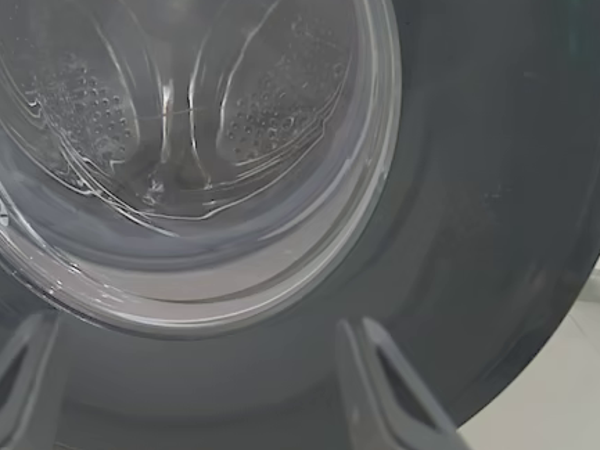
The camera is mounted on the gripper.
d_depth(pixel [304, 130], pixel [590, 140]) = 17.9 centimeters.
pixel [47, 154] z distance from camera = 46.0 centimeters.
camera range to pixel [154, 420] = 41.3 centimeters.
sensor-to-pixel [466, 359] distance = 33.4 centimeters.
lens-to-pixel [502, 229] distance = 31.7 centimeters.
